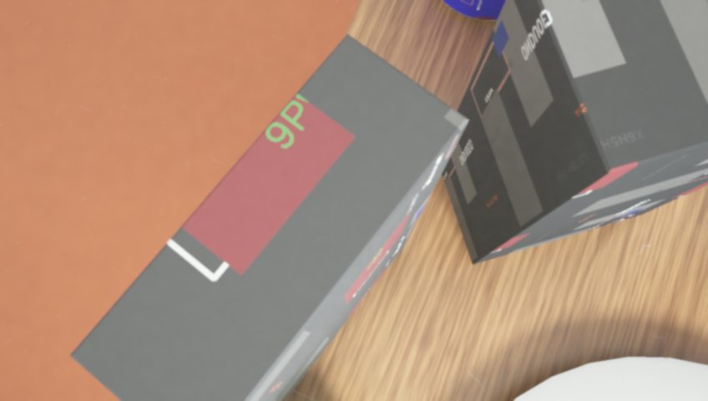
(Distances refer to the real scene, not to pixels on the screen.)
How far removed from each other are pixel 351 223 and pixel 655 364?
231mm

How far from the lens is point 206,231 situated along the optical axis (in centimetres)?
13.4

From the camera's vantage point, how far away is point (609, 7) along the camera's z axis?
0.526ft

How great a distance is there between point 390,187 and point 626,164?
6.2cm

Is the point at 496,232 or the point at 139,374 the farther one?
the point at 496,232

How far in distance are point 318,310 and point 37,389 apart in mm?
1253

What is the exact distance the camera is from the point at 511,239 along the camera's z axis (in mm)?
244

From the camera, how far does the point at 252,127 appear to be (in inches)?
51.01

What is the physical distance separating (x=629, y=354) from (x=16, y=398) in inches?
47.60

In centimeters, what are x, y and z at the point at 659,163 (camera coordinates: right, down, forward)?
(8.1, -1.0, 15.8)

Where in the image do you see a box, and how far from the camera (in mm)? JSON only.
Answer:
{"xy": [281, 241], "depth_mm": 134}

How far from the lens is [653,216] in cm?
32.8

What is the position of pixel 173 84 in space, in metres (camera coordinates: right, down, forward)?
(-0.399, -0.255, 1.319)

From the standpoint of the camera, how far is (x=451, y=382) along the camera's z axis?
308mm

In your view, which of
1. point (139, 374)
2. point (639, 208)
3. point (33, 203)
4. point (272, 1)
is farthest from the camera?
point (272, 1)

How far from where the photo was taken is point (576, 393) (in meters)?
0.293

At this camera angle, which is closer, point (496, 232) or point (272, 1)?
point (496, 232)

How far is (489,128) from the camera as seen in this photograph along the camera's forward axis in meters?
0.230
